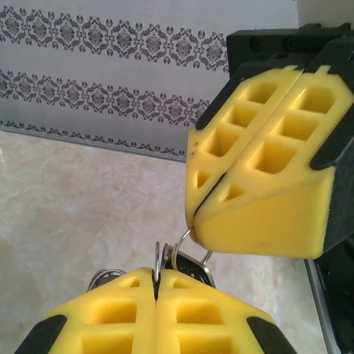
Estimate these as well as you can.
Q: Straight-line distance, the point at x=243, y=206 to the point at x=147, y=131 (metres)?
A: 0.622 metres
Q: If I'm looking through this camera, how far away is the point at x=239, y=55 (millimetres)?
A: 136 millimetres
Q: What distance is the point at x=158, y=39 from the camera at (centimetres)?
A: 56.0 centimetres
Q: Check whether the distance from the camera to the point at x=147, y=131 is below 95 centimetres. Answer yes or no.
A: Yes
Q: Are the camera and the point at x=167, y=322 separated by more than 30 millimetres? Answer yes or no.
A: Yes
